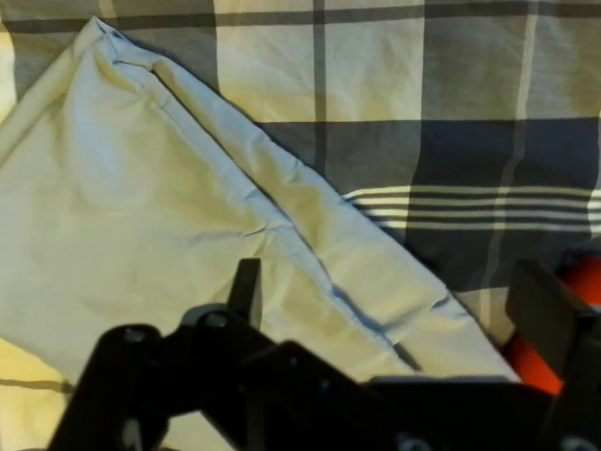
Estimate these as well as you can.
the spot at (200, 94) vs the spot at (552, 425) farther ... the spot at (200, 94)
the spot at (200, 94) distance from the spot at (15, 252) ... 19.7 cm
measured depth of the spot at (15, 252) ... 36.9 cm
